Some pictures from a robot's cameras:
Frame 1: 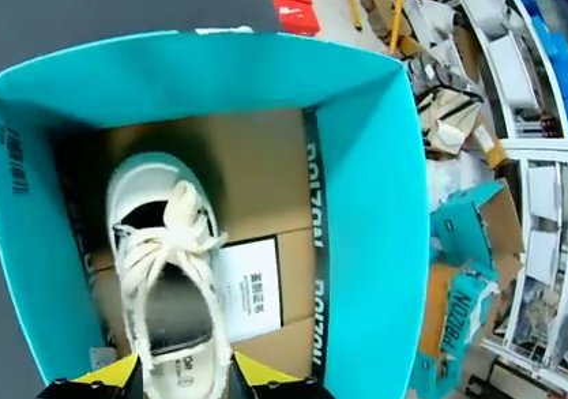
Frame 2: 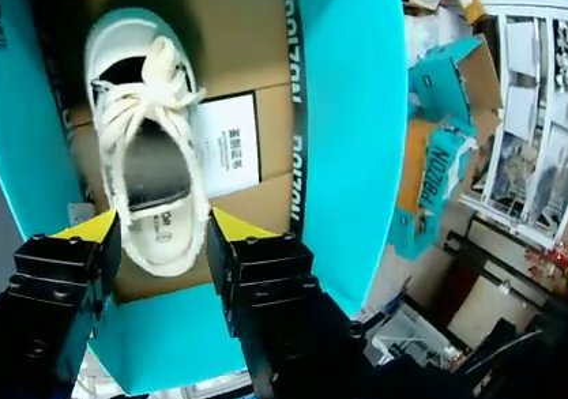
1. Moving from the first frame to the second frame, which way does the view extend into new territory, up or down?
down
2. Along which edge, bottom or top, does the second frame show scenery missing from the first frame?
bottom
